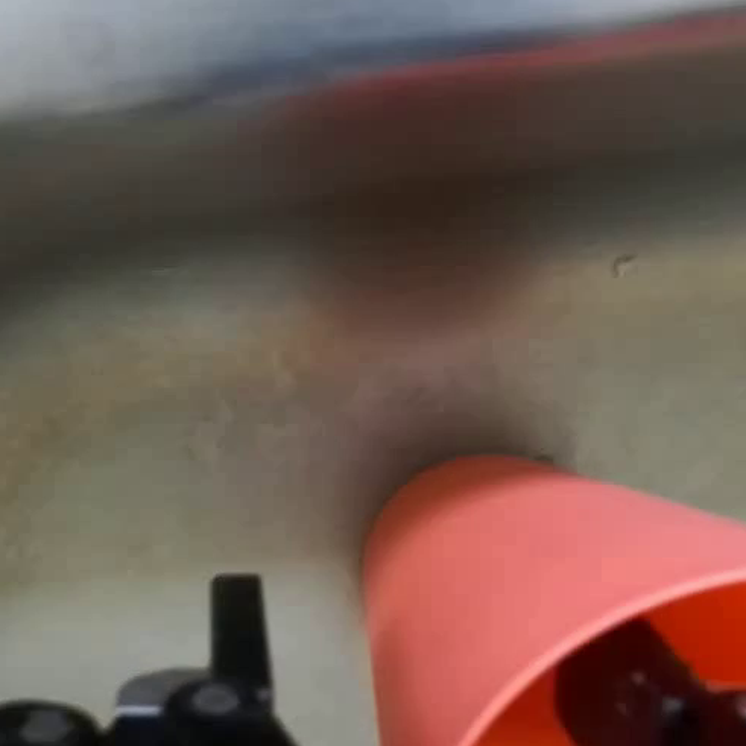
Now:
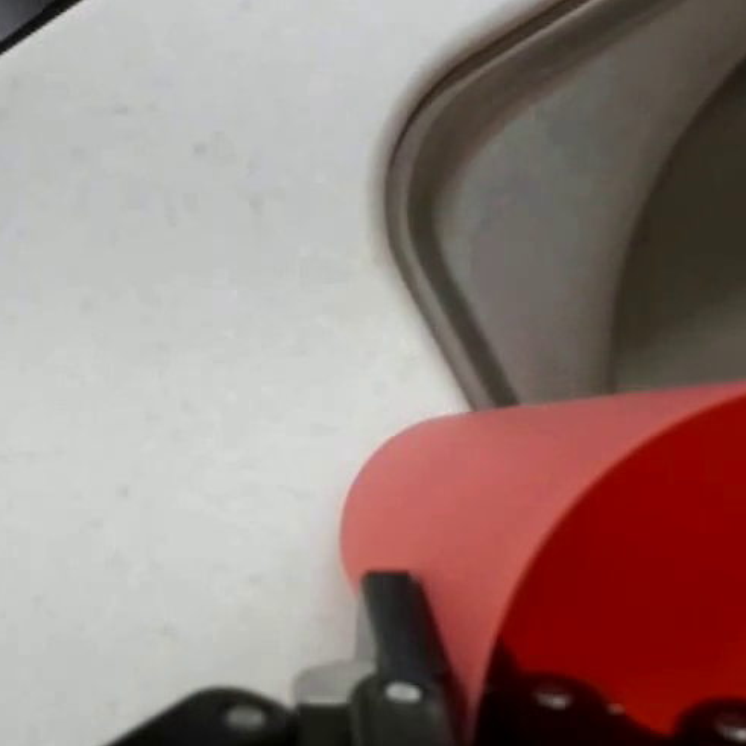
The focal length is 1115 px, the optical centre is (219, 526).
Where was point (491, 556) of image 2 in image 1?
moved
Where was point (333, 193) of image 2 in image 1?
out of view
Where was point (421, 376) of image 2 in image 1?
out of view
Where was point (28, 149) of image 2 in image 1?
out of view
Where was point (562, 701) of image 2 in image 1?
on the gripper
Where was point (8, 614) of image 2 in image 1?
out of view
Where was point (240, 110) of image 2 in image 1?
out of view
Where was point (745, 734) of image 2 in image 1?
on the gripper
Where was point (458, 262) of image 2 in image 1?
out of view
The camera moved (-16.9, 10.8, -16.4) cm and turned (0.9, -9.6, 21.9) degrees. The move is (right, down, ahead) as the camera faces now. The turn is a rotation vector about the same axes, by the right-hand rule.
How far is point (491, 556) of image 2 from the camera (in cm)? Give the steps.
Same point in image 1: it moved, so can't triangulate
Depth ≈ 15.2 cm
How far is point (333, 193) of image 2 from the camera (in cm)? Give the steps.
Same point in image 1: out of view, so can't triangulate
Depth ≈ 27.3 cm
